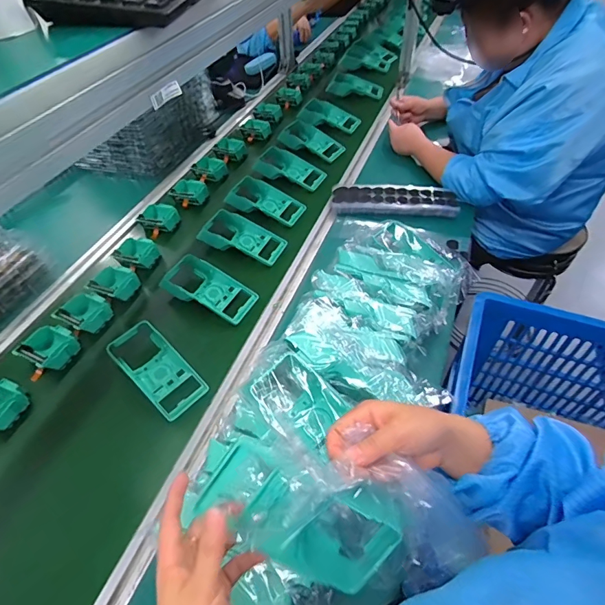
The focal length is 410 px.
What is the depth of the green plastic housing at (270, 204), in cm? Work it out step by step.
Edges: (234, 186), (297, 221)
Actual size ≈ 17.0 cm
Size in the image = √((297 - 234)² + (221 - 186)²) = 72 px
Distance = focal length × actual size / size in the image = 410 × 17.0 / 72 = 96.8 cm
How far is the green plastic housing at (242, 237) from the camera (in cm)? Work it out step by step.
Edges: (207, 222), (278, 258)
Actual size ≈ 17.4 cm
Size in the image = √((278 - 207)² + (258 - 222)²) = 80 px
Distance = focal length × actual size / size in the image = 410 × 17.4 / 80 = 89.2 cm
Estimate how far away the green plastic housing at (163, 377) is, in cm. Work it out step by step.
Edges: (123, 333), (190, 407)
Actual size ≈ 16.6 cm
Size in the image = √((190 - 123)² + (407 - 333)²) = 100 px
Distance = focal length × actual size / size in the image = 410 × 16.6 / 100 = 68.1 cm
